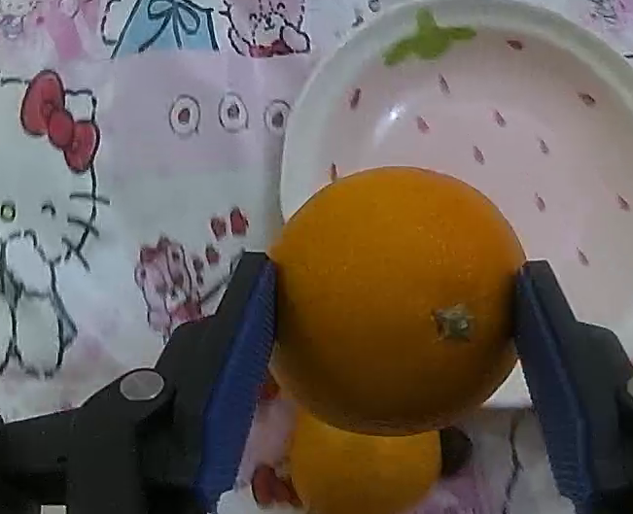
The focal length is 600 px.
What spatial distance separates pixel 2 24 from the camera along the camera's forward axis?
9.59 inches

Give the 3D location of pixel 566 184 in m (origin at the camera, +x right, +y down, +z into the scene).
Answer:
(0.124, -0.033, 0.280)

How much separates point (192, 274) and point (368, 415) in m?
0.149

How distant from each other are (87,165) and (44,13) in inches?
3.22

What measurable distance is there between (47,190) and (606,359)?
22.7 centimetres

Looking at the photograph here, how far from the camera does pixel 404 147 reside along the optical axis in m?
0.280

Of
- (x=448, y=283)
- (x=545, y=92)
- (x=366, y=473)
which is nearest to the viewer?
(x=448, y=283)

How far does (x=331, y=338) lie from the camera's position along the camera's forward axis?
115 millimetres

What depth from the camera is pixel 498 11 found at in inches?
10.87

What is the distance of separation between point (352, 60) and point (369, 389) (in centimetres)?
19.3

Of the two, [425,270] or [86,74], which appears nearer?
[425,270]

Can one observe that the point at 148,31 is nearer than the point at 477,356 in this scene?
No

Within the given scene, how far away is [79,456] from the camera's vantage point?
2.87 inches

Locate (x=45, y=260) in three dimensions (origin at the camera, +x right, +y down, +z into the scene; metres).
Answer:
(-0.115, 0.007, 0.237)

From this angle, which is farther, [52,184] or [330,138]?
[330,138]

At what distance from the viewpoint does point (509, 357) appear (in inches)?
4.67

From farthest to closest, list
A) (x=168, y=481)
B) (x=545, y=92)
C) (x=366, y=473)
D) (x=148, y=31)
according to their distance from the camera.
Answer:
1. (x=545, y=92)
2. (x=148, y=31)
3. (x=366, y=473)
4. (x=168, y=481)

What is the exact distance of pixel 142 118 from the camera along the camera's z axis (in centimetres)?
25.7

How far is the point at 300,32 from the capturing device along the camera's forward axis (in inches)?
10.98

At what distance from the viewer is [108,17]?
26.4cm

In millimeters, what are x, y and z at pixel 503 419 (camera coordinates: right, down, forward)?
(79, 75, 251)

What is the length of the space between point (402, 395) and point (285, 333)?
0.026 m
